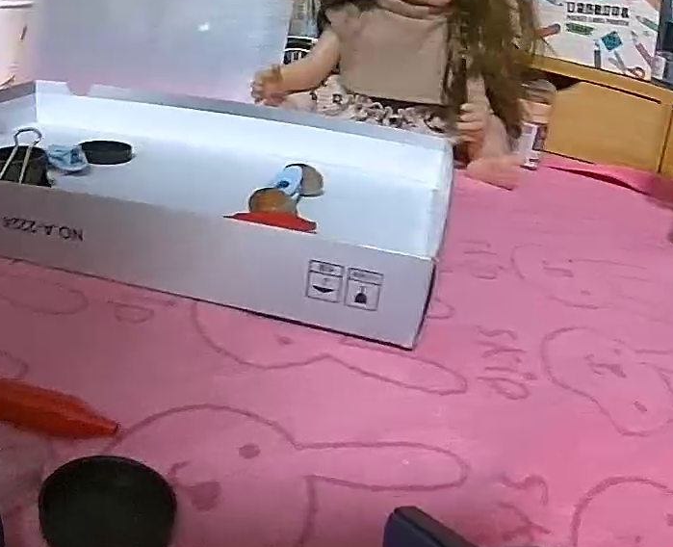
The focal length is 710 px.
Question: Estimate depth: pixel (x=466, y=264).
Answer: 36cm.

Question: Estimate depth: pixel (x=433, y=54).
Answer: 53cm.

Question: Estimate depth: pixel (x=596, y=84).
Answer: 59cm.

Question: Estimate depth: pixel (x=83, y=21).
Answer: 56cm.

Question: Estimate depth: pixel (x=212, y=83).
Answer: 57cm.

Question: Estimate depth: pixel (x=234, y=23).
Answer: 57cm.

